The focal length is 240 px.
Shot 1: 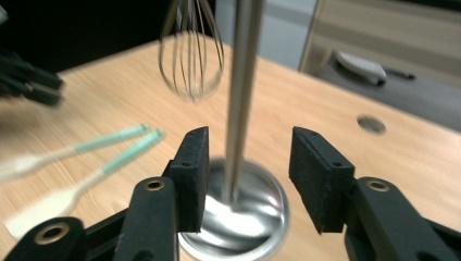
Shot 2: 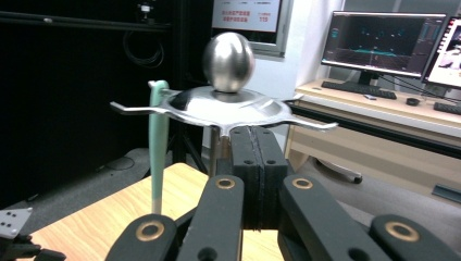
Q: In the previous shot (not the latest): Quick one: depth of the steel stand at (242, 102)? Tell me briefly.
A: 0.186 meters from the camera.
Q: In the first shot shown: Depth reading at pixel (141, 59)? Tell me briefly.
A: That's 0.566 meters.
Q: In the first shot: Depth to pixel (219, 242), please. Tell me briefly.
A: Looks like 0.251 meters.
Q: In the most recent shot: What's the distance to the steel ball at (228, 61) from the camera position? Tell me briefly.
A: Roughly 0.137 meters.
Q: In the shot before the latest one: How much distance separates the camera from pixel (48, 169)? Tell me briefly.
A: 0.310 meters from the camera.
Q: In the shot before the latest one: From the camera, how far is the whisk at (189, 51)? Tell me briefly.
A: 0.613 meters or so.
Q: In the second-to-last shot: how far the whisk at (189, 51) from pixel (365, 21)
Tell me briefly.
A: It's about 1.061 meters.
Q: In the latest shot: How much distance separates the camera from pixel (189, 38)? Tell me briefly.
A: Around 1.491 meters.
